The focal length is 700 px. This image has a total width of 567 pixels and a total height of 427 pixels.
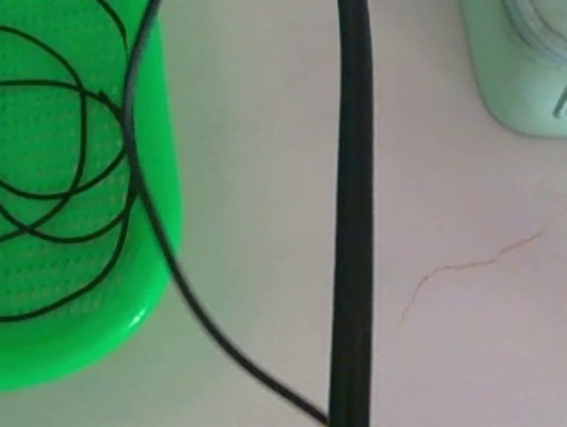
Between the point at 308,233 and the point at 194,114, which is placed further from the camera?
the point at 194,114

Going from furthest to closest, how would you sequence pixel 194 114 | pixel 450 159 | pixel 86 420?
pixel 194 114, pixel 450 159, pixel 86 420

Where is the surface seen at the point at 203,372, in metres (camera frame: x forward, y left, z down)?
(0.366, 0.041, 0.082)

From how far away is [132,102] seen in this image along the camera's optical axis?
317 mm

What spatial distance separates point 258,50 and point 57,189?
0.143 m

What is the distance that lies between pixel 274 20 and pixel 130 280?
214mm

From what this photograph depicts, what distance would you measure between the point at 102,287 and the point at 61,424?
0.072 meters

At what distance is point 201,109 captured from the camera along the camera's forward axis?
16.50 inches

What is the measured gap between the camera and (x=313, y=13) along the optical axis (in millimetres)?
434

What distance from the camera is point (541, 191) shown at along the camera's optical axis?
0.377 meters

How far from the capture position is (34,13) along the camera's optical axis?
44.9cm

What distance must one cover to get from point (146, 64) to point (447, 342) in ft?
0.659

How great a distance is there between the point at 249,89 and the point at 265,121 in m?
0.024

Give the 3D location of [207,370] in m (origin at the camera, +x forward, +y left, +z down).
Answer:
(0.366, 0.039, 0.081)

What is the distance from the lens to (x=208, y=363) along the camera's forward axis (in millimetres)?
367

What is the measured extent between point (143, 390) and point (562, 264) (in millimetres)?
230

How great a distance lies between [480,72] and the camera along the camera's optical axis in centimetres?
38.8

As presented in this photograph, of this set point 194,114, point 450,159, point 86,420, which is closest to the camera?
point 86,420

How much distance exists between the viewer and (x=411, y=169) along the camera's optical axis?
1.283 ft

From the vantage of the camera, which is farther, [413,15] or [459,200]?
[413,15]

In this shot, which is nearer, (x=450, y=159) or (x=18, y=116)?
(x=450, y=159)

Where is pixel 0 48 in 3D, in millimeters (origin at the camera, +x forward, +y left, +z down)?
(443, 173, -102)

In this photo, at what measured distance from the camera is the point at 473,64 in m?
0.405
